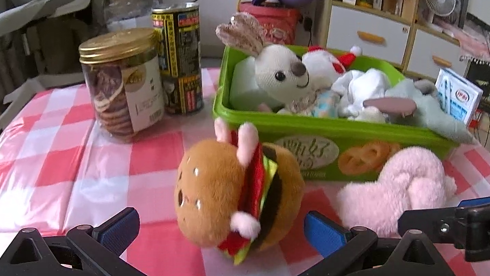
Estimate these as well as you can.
the plush hamburger toy located at (x=240, y=188), width
Options: 4.3cm | 7.8cm
7.8cm
If I'm looking through this camera, how far away is the green bin located at (x=329, y=148)?
Options: 76.2cm | 48.2cm | 30.5cm | 19.3cm
19.3cm
distance the tall can located at (x=175, y=23) and the gold-lidded jar located at (x=120, y=65)
Options: 4.6cm | 11.3cm | 7.2cm
7.2cm
